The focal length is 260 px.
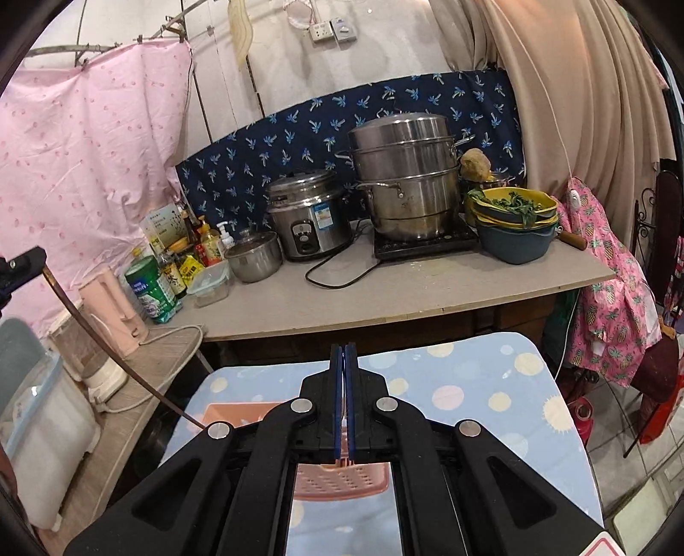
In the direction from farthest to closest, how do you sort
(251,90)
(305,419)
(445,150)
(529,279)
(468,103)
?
(251,90)
(468,103)
(445,150)
(529,279)
(305,419)

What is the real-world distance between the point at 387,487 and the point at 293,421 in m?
0.287

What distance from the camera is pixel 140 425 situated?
1.118 feet

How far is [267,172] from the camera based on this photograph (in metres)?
0.958

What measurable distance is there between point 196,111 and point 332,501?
144.4cm

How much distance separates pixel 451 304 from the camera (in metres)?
0.494

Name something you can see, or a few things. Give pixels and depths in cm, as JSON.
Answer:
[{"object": "grey countertop", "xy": [427, 286], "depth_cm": 56.4}, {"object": "small lidded steel saucepan", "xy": [252, 256], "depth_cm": 77.0}, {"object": "steel rice cooker", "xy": [306, 218], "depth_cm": 74.7}, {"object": "stacked stainless steel steamer pot", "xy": [406, 183], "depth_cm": 57.3}]

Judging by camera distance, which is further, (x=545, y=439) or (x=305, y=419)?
(x=545, y=439)

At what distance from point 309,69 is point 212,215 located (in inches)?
30.71

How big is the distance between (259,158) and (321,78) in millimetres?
426

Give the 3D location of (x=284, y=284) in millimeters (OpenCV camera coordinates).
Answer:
(-170, -9, 743)

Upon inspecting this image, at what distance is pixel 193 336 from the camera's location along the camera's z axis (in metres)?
0.566

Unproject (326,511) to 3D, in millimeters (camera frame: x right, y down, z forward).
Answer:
(-21, 279, 241)

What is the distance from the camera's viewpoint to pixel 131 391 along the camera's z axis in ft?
1.377

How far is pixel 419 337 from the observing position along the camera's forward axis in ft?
2.078

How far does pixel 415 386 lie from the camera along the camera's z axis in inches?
15.22

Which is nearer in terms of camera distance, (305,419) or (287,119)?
(305,419)

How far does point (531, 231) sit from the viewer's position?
1.531ft
